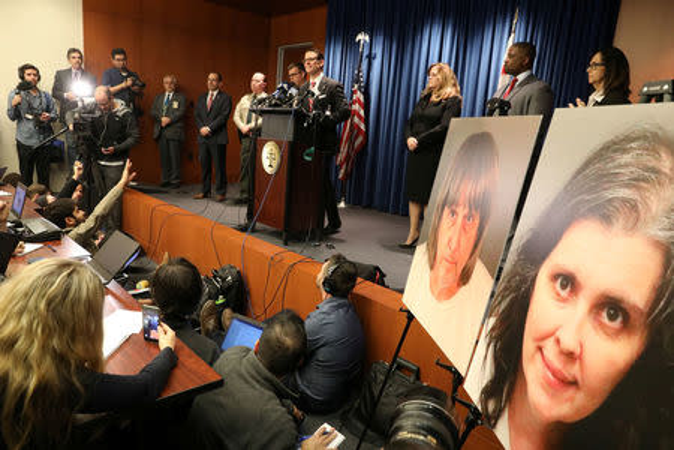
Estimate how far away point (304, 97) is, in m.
3.102
